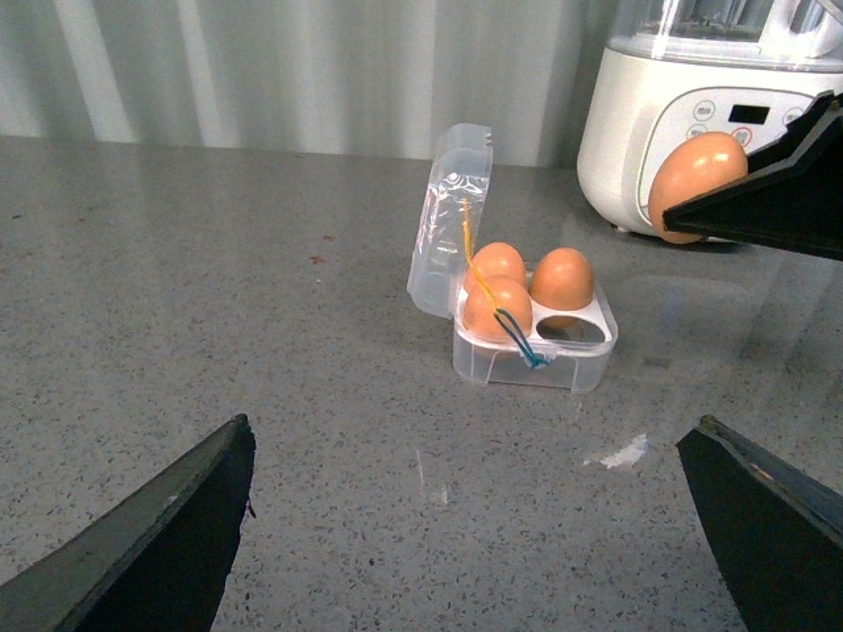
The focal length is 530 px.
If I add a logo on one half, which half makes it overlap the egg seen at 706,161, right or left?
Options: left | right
right
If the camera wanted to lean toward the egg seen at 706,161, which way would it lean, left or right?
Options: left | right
right
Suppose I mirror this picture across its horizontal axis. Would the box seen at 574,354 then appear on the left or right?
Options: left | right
right
